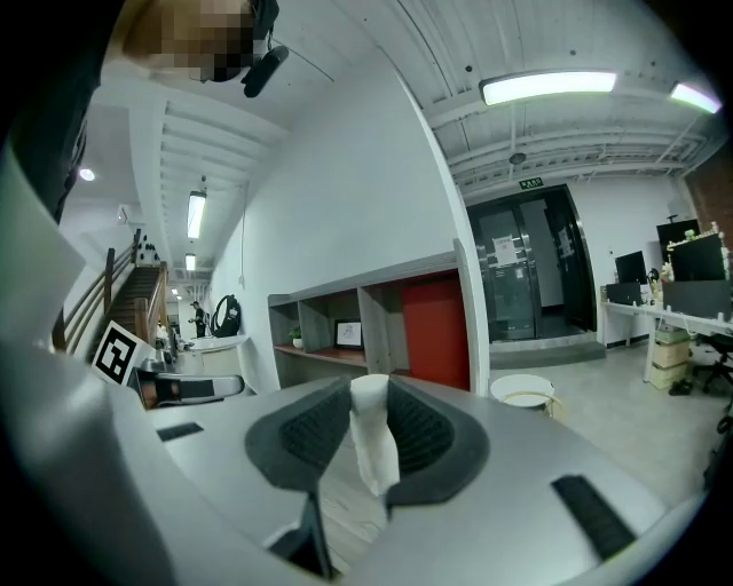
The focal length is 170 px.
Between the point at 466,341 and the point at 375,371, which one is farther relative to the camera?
the point at 375,371

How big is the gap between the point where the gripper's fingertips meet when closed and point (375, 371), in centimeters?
37.8

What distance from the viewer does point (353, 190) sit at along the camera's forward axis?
0.64 meters

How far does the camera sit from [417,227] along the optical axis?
0.50 m

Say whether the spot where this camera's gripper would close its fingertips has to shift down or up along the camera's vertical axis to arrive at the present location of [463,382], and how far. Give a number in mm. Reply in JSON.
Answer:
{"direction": "down", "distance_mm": 170}

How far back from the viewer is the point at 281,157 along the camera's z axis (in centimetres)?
111.8

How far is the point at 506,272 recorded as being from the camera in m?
2.41

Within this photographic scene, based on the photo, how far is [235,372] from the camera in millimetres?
1090

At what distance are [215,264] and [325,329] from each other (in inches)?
157.16

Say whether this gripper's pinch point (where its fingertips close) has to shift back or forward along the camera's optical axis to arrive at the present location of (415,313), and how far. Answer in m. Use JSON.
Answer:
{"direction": "forward", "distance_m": 0.355}

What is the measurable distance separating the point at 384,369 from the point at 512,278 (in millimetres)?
2980

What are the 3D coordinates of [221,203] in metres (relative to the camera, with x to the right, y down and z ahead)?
(-2.248, -1.338, 1.920)

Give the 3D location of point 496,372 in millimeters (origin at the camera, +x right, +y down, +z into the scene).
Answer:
(1766, 1140, 2008)

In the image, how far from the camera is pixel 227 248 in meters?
2.19

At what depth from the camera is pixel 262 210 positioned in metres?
1.25

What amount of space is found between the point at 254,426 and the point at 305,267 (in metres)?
0.86

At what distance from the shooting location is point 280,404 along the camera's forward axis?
6.1cm

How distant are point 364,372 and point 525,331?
3061 millimetres

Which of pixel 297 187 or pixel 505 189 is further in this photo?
pixel 505 189

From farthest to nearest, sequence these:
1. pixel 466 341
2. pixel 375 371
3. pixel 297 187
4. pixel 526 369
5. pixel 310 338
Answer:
pixel 526 369 > pixel 297 187 > pixel 310 338 > pixel 375 371 > pixel 466 341

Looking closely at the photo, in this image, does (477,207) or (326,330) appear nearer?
(326,330)

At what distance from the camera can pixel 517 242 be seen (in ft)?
7.46

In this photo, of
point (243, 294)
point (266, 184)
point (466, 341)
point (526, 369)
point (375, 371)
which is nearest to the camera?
point (466, 341)

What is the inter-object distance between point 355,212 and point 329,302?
38.7 cm

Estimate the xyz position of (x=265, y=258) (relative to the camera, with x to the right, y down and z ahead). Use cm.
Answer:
(-80.9, -26.0, 117.2)

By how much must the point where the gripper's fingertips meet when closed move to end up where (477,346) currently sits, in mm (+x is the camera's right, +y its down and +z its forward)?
(210, 51, 190)

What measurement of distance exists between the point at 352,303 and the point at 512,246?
301.0cm
